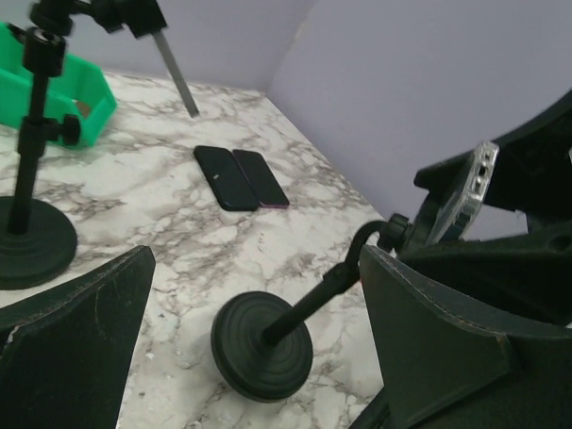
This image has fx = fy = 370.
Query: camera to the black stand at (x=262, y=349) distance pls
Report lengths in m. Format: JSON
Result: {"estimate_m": 0.377}
